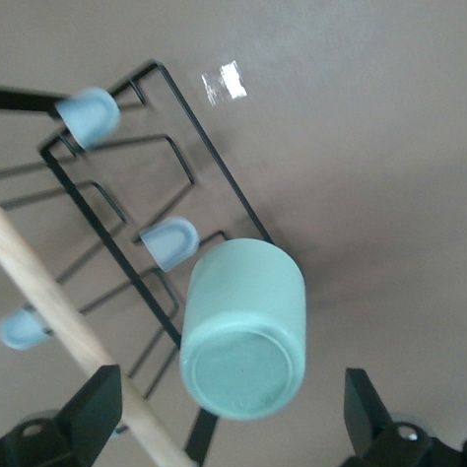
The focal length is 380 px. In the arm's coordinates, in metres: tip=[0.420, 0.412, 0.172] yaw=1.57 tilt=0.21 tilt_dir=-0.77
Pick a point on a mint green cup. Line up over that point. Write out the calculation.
Mint green cup: pixel (242, 349)
Going straight down, the gripper lands at: (245, 350)
Error right in the image ≈ -0.002 m
Error up in the image ≈ 0.000 m
Image right, in the arm's axes = (cos(yaw), sin(yaw)) = (cos(1.57), sin(1.57)) = (0.001, 1.000)
Image up, in the arm's axes = (-sin(yaw), cos(yaw)) = (-1.000, 0.001)
Move = error right × image right + error up × image up = -0.002 × (0.001, 1.000) + 0.000 × (-1.000, 0.001) = (0.000, -0.002) m
Goal = tip + move = (0.420, 0.412) + (0.000, -0.002) = (0.420, 0.410) m
Length of the move = √(0.000² + (-0.002)²) = 0.002 m
Already lined up (within 0.02 m)? 0.002 < 0.02, so yes
